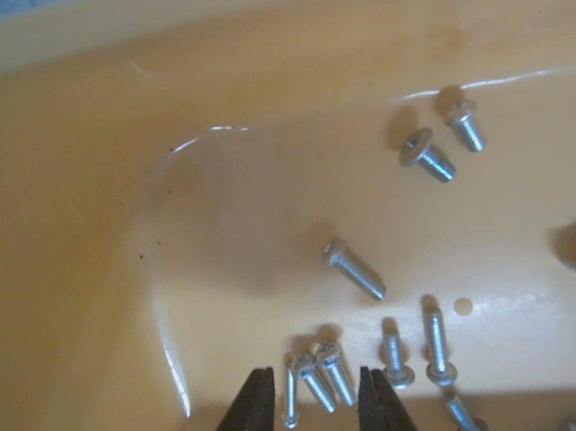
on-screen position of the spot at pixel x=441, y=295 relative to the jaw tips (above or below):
Above.
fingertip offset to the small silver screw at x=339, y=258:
Right 1 cm, up 2 cm, forward 2 cm.
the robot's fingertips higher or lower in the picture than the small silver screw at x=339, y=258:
Lower.
